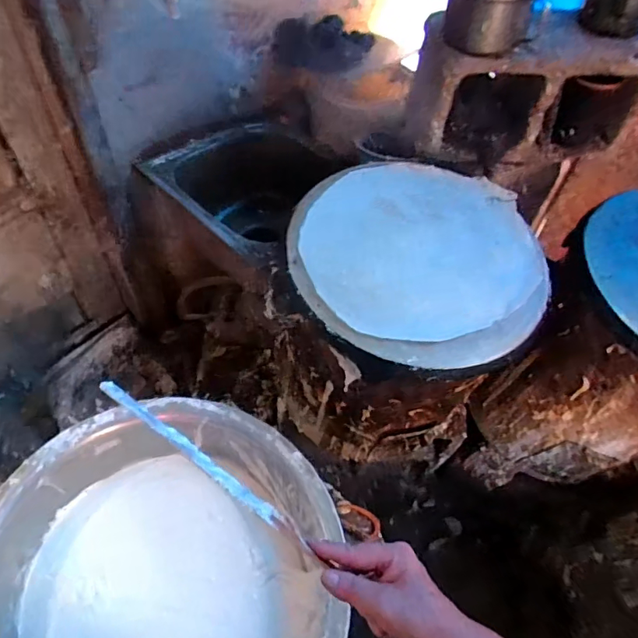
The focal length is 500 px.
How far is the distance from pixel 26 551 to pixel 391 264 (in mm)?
701

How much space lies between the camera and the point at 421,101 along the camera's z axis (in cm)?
91.4

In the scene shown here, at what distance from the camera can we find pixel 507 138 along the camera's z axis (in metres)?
0.952

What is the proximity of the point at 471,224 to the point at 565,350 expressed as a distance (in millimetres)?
297

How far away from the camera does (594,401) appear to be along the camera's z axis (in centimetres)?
85.6

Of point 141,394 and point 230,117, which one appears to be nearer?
point 230,117

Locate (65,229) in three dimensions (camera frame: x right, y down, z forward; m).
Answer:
(-0.609, -0.213, 1.178)

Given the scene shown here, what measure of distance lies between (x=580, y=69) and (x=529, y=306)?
0.451m

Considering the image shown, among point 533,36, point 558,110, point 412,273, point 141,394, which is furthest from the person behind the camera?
point 141,394

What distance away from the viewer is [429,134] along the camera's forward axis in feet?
2.982

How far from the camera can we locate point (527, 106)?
0.904 metres

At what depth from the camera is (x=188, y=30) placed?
3.163ft

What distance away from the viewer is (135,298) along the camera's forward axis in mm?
1435

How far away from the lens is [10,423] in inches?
42.39

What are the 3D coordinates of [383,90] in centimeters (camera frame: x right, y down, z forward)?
(15.2, -54.2, 120.1)

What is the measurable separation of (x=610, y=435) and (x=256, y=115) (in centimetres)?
100.7

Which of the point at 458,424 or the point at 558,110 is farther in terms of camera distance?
the point at 458,424

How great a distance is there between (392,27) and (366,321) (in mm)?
978

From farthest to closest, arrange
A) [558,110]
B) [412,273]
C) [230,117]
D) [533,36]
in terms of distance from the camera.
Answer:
[230,117] > [558,110] > [533,36] > [412,273]

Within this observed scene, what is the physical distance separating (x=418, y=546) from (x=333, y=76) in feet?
4.067

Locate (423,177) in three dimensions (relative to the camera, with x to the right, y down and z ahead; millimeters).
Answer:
(167, -225, 804)

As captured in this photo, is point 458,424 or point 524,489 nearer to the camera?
point 458,424

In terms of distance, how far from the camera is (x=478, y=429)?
1.157 metres
